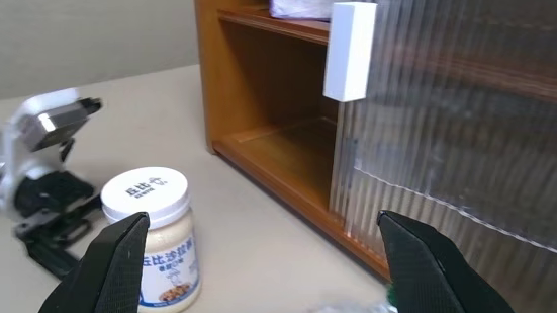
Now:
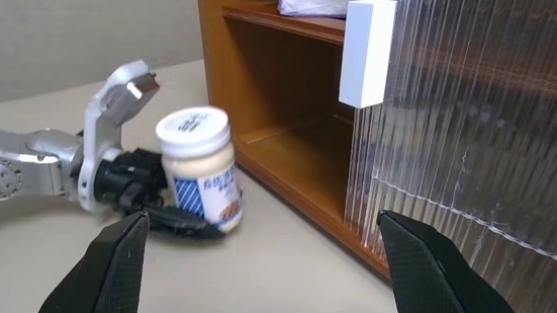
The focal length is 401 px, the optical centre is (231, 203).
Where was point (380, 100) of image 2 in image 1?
[362, 96]
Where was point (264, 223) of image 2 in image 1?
[254, 216]
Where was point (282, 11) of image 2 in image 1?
[274, 14]
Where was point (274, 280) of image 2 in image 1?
[262, 268]
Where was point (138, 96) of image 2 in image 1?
moved
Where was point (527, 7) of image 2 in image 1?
[488, 10]
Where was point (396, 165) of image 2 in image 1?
[378, 158]
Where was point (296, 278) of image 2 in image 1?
[283, 266]
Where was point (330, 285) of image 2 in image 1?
[315, 273]
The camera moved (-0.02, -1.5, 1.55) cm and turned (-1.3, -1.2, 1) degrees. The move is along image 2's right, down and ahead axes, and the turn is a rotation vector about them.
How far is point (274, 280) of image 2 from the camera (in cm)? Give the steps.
In image 1: (262, 268)
Lens distortion: small
With the camera's turn undone = (262, 268) rotated by (1.3, 1.2, -1) degrees = (271, 258)
Parallax in y = 258 − 280 = -22 px
Pixels from centre = 258 − 203 = 55 px
Depth = (focal length × move down − pixels from centre × move ahead) / parallax = (401 × (-1.5) − 55 × 1.55) / (-22) = (-601.5 − 85.25) / (-22) = -686.75 / (-22) = 31.2 cm
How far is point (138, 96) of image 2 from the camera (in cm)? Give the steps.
In image 1: it moved, so can't triangulate
Depth by eye ≈ 30.1 cm
